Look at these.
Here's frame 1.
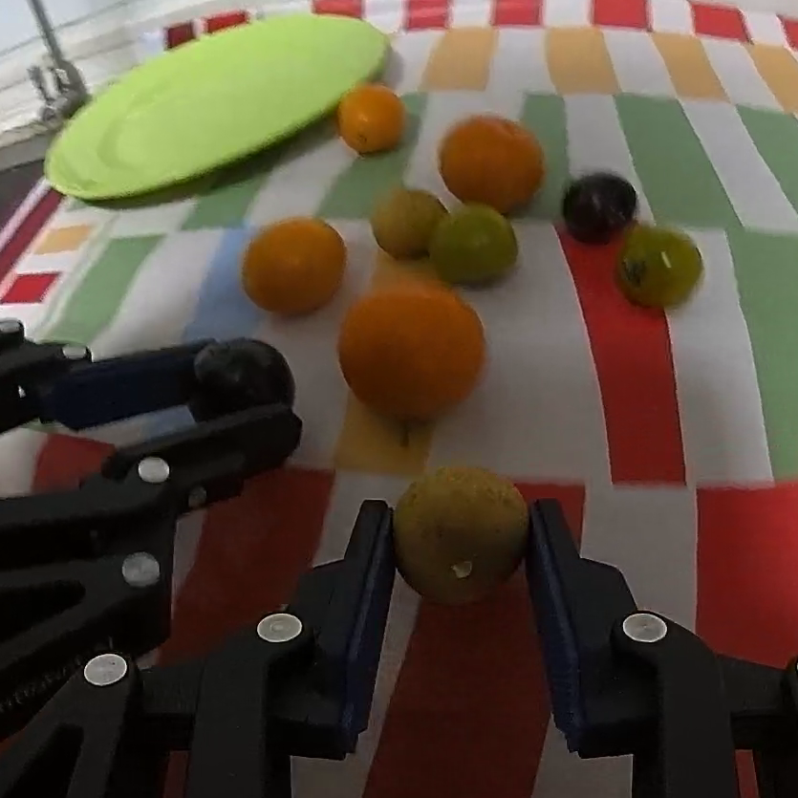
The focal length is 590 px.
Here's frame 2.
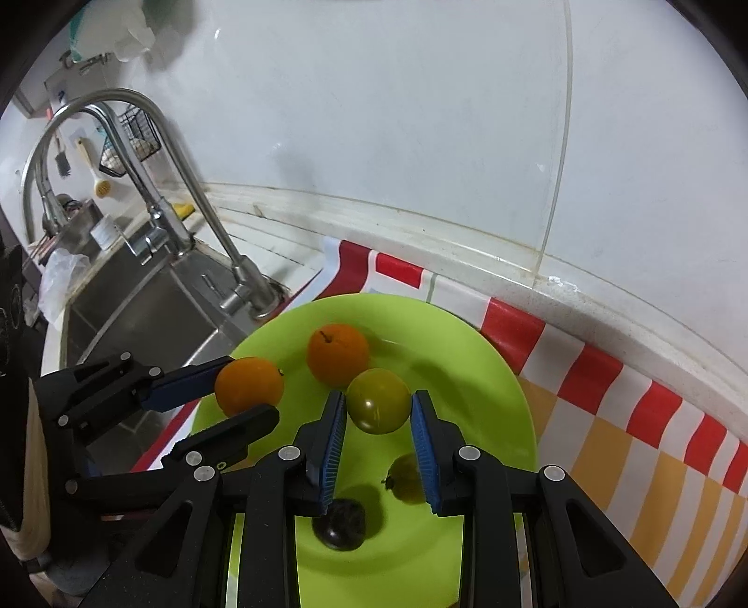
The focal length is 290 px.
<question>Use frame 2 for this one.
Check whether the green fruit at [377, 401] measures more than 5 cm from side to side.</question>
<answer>No</answer>
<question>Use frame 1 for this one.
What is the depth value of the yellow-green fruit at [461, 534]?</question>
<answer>10.2 cm</answer>
